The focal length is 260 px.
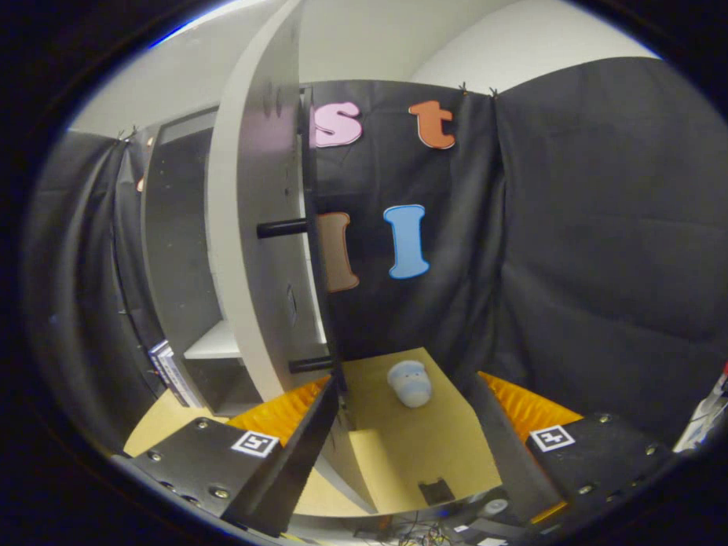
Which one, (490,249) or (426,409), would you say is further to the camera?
(490,249)

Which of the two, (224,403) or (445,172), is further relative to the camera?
(445,172)

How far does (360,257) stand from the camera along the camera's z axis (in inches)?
37.86

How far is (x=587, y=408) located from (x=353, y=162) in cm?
142.0

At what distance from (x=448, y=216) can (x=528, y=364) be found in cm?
87.0

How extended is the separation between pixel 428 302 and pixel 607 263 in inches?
28.80

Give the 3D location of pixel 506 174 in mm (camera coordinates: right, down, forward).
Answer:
(615, -522, 947)

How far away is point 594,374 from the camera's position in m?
0.570

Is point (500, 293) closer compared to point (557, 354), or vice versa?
point (557, 354)

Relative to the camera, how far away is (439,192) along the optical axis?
3.152 feet

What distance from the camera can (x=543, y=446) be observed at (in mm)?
50

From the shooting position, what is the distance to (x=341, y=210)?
0.906 m

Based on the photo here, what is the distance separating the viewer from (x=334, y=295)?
3.208ft

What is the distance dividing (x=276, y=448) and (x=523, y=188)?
116.4 centimetres

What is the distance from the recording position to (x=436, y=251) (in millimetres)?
1018

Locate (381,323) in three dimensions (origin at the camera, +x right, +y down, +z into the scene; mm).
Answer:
(68, 237, 1041)

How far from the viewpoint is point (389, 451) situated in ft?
1.612

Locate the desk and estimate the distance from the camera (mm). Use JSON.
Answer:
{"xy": [415, 451], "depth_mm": 477}
